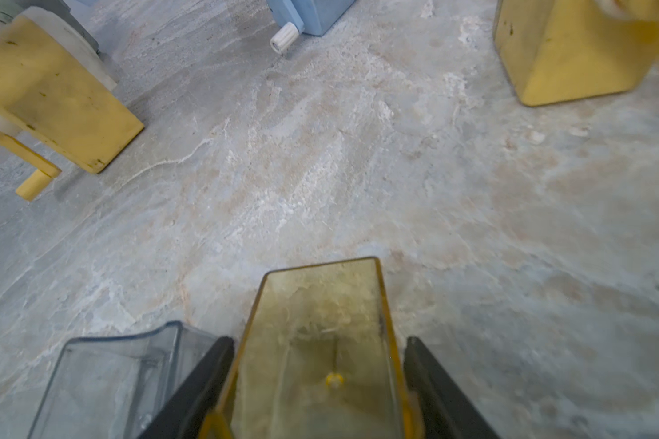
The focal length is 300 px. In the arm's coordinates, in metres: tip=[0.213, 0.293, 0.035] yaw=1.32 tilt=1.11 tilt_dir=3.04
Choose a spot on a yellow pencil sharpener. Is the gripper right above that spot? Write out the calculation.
Yellow pencil sharpener: at (36, 84)
Spot straight below the gripper: (344, 363)
Offset right in the image ≈ -0.166 m
Offset up in the image ≈ 0.132 m
Image right, in the arm's axes = (cos(yaw), sin(yaw)) = (cos(1.32), sin(1.32)) = (0.248, 0.969)
Image up, in the arm's axes = (-sin(yaw), cos(yaw)) = (-0.969, 0.248)
Move = offset right × image right + offset up × image up = -0.166 × (0.248, 0.969) + 0.132 × (-0.969, 0.248) = (-0.169, -0.128) m
Target = tip + move = (0.213, 0.293) + (-0.169, -0.128) = (0.044, 0.165) m
Length of the move = √((-0.169)² + (-0.128)²) = 0.212 m
Lined up (within 0.02 m)? 0.212 ≥ 0.02, so no
